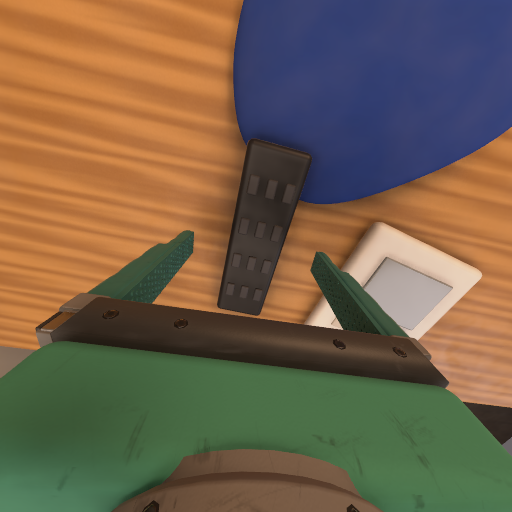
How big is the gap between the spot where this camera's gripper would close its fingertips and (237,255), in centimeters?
1.9

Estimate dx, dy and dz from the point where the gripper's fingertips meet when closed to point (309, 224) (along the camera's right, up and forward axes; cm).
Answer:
(6.4, 3.2, 2.0)

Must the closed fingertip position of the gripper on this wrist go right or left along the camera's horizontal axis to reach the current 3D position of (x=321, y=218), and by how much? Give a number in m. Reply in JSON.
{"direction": "right", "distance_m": 0.077}

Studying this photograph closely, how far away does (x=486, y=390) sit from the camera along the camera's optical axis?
1.121 ft

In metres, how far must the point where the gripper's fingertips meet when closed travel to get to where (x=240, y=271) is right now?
0.033

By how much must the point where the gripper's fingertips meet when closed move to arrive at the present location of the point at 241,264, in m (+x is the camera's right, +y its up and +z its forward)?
(-0.015, -0.014, 0.013)

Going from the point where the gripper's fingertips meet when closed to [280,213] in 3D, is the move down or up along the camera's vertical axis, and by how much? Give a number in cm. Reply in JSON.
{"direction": "up", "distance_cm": 3.8}

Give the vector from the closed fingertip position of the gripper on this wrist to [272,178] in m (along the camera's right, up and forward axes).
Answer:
(0.017, 0.067, -0.030)

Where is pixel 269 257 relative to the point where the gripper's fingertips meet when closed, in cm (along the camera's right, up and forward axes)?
(1.7, -0.6, 0.8)

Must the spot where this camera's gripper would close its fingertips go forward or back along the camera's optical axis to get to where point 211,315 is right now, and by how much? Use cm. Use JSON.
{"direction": "back", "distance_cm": 13.3}

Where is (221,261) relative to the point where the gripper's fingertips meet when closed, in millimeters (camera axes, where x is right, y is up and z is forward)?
(-42, -11, 39)

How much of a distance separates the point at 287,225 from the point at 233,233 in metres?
0.057

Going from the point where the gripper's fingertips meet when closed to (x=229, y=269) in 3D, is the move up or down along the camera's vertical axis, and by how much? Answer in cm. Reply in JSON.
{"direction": "down", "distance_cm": 2.0}

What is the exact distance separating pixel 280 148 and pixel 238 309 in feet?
0.620

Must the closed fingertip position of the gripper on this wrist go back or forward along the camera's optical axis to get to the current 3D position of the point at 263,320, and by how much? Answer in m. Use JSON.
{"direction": "back", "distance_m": 0.131}

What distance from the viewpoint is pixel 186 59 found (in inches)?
6.74

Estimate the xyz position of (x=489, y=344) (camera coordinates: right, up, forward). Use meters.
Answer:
(0.360, -0.137, 0.300)

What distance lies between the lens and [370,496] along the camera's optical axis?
39mm

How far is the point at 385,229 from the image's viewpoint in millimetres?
212

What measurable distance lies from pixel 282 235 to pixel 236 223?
0.049 meters
